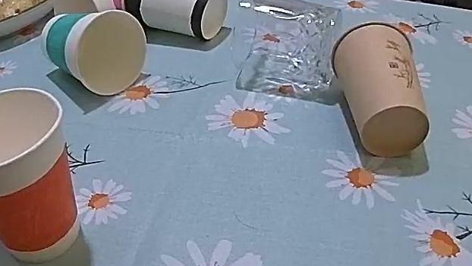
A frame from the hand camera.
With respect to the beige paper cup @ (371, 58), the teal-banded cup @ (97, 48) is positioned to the left in the frame.
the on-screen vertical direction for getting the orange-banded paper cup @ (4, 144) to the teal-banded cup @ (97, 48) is up
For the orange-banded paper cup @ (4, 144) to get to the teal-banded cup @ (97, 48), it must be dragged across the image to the right.
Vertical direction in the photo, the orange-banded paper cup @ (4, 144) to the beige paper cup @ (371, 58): up.
